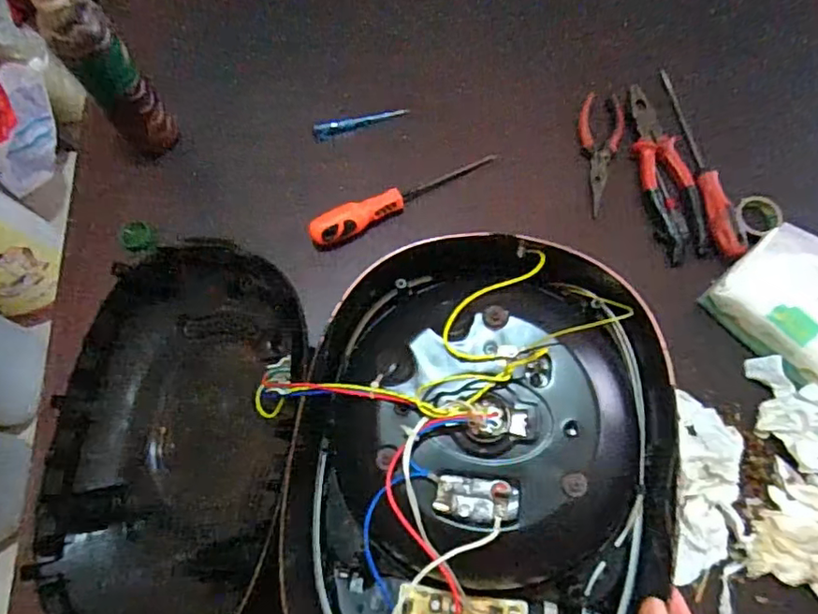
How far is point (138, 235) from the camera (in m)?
0.629
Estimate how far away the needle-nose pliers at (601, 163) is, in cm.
65.5
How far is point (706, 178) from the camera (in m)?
0.633
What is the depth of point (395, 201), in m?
0.628
